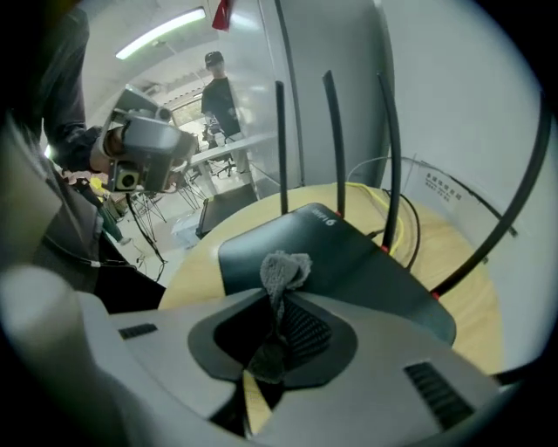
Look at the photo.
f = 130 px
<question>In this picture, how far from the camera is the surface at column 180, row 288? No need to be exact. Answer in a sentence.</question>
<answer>The depth is 18 centimeters.</answer>
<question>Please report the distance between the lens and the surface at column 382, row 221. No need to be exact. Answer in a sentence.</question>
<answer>I'd estimate 21 centimeters.</answer>
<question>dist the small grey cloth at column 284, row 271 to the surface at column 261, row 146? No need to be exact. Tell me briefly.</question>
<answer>Around 51 centimeters, point to point.</answer>
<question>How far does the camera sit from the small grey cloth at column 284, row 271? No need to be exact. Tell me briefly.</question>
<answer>10 centimeters or so.</answer>
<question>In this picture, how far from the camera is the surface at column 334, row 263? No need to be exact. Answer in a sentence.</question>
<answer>It's about 13 centimeters away.</answer>
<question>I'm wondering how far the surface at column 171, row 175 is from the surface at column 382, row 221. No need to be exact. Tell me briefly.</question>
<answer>34 centimeters</answer>
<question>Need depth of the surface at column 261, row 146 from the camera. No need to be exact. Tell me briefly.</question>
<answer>About 48 centimeters from the camera.</answer>
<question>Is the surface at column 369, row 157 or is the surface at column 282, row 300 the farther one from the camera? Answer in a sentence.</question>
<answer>The more distant is the surface at column 369, row 157.</answer>
